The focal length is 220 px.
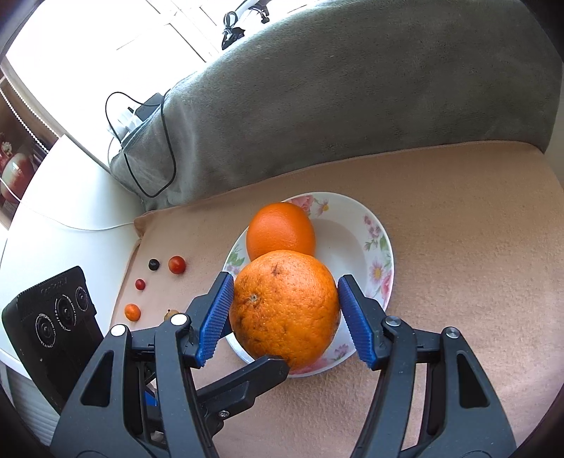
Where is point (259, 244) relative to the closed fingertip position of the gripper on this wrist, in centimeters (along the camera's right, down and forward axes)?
(-2.1, -1.8, 5.7)

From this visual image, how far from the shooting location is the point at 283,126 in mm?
218

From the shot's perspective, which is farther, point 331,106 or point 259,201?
point 259,201

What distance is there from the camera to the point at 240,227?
30.7cm

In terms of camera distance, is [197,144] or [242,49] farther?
[197,144]

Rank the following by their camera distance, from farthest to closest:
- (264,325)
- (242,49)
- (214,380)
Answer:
(214,380), (242,49), (264,325)

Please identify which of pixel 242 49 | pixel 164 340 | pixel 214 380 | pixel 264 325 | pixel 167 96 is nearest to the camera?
pixel 164 340

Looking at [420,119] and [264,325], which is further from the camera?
[420,119]

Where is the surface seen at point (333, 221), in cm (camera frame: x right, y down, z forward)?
(4.9, -0.1, 21.0)

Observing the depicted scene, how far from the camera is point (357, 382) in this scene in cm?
13.2

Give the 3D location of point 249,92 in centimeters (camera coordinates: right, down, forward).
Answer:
(-3.4, -12.9, 18.6)

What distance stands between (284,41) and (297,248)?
18.0cm

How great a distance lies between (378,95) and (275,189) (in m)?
0.180

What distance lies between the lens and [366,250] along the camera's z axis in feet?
0.573

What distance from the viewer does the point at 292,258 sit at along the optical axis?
0.390 ft

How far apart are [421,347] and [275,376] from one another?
66 mm

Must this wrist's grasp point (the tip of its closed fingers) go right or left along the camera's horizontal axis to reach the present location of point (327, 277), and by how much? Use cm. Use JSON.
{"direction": "right", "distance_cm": 2.3}

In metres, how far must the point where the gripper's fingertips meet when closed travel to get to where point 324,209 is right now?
0.109

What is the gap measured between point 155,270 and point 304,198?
36.1cm

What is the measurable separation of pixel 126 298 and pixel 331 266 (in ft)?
1.714

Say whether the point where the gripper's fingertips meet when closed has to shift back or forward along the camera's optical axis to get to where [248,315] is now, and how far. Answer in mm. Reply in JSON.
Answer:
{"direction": "back", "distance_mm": 22}

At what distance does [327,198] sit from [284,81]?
12.3 centimetres

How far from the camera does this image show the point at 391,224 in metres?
0.190

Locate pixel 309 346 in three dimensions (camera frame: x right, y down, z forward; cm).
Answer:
(1.4, 6.4, 9.9)

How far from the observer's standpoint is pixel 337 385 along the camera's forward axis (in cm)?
13.8

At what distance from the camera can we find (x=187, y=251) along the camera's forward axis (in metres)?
0.358

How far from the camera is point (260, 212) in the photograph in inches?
8.06
